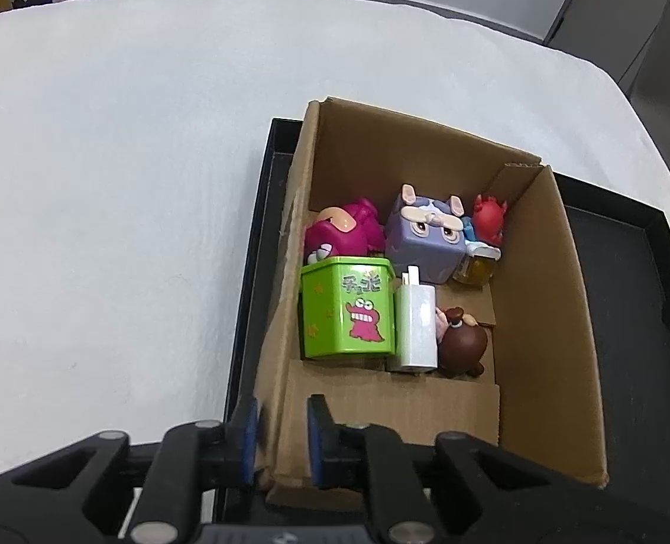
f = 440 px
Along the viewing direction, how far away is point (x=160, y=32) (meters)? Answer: 0.415 m
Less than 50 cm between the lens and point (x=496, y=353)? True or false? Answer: true
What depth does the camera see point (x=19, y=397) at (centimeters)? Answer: 21.5 cm
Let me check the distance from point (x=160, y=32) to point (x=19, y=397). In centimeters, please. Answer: 40.4 cm
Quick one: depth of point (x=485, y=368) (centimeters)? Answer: 27.5 cm
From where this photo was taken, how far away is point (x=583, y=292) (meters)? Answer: 0.209 m
